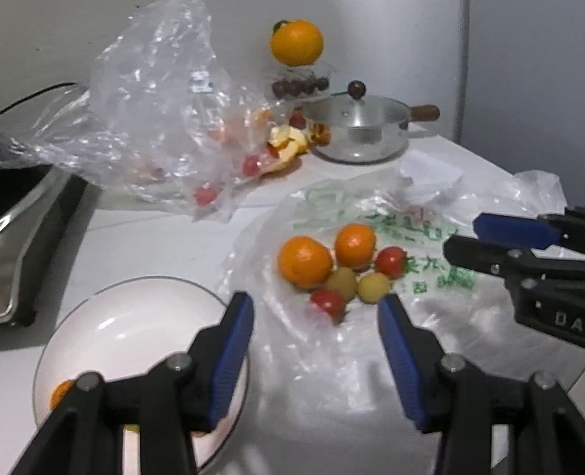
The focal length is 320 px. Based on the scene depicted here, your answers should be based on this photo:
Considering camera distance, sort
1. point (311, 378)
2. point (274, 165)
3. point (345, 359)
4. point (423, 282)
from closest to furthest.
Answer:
point (311, 378) → point (345, 359) → point (423, 282) → point (274, 165)

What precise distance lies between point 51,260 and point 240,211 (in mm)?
264

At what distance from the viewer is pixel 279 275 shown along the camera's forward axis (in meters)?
0.253

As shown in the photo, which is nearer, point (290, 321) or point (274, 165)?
point (290, 321)

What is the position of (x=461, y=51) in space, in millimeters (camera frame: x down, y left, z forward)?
(-537, -484, 716)

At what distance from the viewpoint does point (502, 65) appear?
44.6 cm

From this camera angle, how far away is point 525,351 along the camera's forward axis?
0.179 meters

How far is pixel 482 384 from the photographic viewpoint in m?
0.063

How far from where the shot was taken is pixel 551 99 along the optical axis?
1.249 feet

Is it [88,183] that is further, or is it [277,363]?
[88,183]

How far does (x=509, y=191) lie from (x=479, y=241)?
0.732 ft

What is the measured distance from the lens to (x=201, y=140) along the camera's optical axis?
0.350 m

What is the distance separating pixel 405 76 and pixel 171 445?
2.845ft

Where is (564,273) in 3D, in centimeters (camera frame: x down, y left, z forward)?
(1.7, -11.1, 9.5)

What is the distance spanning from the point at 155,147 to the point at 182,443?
35.1cm

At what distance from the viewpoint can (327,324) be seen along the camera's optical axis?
22.2 cm

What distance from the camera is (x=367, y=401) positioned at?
0.180m

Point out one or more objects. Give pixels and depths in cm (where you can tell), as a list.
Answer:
- white bowl [128,318]: 23.8 cm
- crumpled clear bag [148,109]
- flat printed plastic bag [425,302]: 23.9 cm
- clear box [300,85]
- lidded steel pot [357,130]: 40.0 cm
